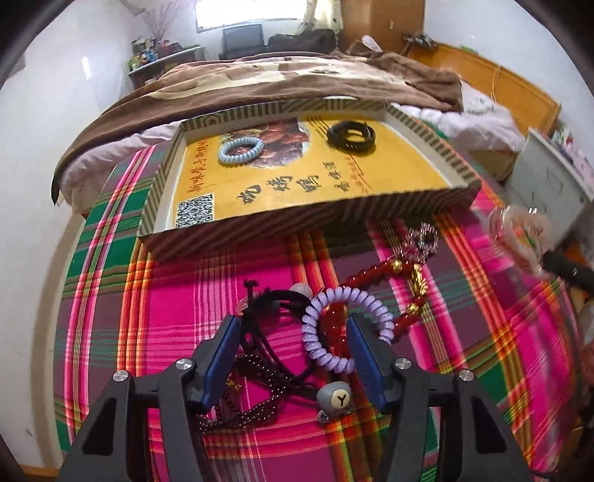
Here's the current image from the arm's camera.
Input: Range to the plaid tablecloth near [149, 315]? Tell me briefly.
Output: 0.140m, roughly.
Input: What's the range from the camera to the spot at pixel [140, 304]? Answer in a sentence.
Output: I'd say 0.145m.
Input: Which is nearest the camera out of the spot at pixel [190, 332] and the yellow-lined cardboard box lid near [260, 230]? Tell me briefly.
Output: the spot at pixel [190, 332]
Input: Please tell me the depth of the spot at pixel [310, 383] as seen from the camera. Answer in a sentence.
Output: It's roughly 0.115m from the lens.
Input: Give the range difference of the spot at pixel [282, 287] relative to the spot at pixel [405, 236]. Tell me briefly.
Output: Roughly -0.024m.
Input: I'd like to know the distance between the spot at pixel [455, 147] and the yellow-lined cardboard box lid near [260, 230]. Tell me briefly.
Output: Best guess: 0.368m.
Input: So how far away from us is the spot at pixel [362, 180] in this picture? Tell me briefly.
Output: Roughly 0.211m from the viewpoint.
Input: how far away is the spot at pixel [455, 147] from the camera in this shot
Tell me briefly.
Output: 0.284m or so.
